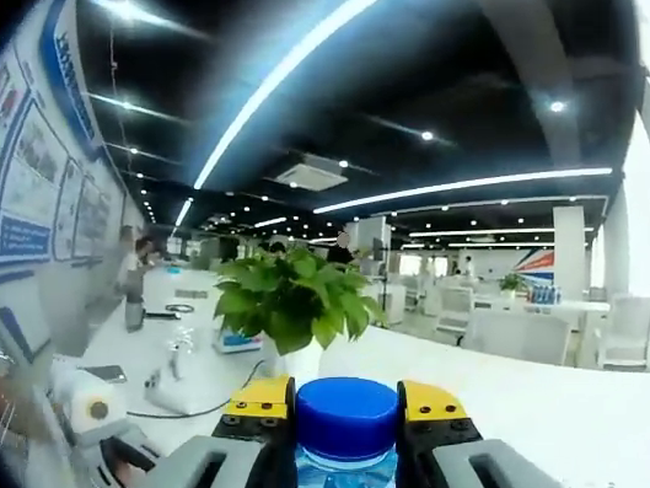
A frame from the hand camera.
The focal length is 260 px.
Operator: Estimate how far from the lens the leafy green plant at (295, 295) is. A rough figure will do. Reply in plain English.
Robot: The distance between the lens and the leafy green plant at (295, 295) is 0.5 m.
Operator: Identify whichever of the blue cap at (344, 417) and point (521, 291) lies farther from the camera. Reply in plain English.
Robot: From the camera's viewpoint, the farther of the blue cap at (344, 417) and point (521, 291) is point (521, 291).
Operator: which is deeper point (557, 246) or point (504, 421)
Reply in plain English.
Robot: Checking point (557, 246) against point (504, 421), the farther from the camera turns out to be point (557, 246).
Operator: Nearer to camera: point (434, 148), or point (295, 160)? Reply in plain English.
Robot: When point (434, 148) and point (295, 160) are compared by distance to the camera, the closer is point (434, 148).
